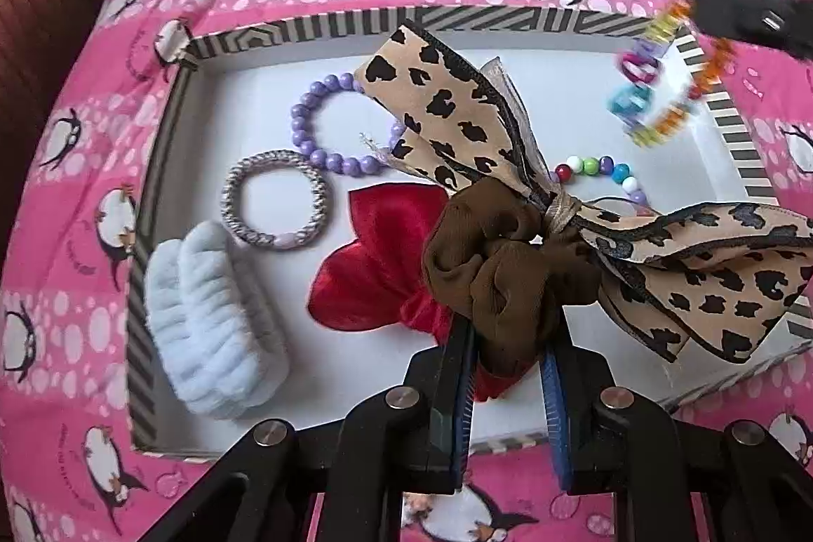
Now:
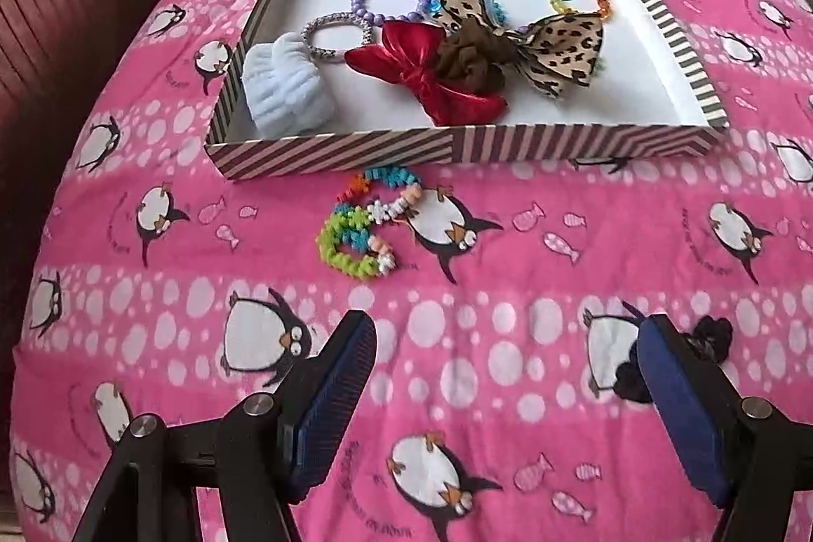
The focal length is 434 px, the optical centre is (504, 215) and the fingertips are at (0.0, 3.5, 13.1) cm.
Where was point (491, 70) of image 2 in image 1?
[546, 304]
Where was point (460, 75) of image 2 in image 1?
[489, 309]
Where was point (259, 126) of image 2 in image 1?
[193, 411]
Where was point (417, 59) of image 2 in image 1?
[413, 272]
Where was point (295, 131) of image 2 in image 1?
[242, 413]
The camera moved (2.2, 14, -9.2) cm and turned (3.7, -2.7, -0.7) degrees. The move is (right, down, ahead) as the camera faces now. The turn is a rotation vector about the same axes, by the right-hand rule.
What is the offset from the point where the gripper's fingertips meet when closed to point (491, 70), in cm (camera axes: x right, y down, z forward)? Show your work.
Match in image 1: (546, 304)
Lens distortion: small
With the camera's turn undone = (546, 304) rotated by (-3.7, 2.7, 0.7) degrees = (566, 335)
Parallax in y = 335 − 70 = 265 px
Pixels from centre = 335 − 215 = 120 px
Depth = (focal length × move down − pixels from centre × move ahead) / parallax = (434 × 14 − 120 × (-9.2)) / 265 = (6076 − (-1104)) / 265 = 7180 / 265 = 27.1 cm
Right of the camera ≈ -0.9 cm
Down from the camera ≈ -9.4 cm
Offset = (right, down, depth) − fingertips = (-0.9, -9.4, 27.1) − (0.0, 3.5, 13.1) = (-0.9, -12.9, 14.0) cm
Between the fingers? no
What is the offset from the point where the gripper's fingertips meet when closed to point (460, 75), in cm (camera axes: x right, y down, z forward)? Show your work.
Match in image 1: (489, 309)
Lens distortion: small
With the camera's turn undone = (489, 309) rotated by (-3.7, 2.7, 0.7) degrees = (508, 339)
Parallax in y = 339 − 75 = 264 px
Pixels from centre = 339 − 215 = 124 px
Depth = (focal length × move down − pixels from centre × move ahead) / parallax = (434 × 14 − 124 × (-9.2)) / 264 = (6076 − (-1140.8)) / 264 = 7216.8 / 264 = 27.3 cm
Right of the camera ≈ -2.9 cm
Down from the camera ≈ -9.2 cm
Offset = (right, down, depth) − fingertips = (-2.9, -9.2, 27.3) − (0.0, 3.5, 13.1) = (-2.9, -12.7, 14.2) cm
Between the fingers? no
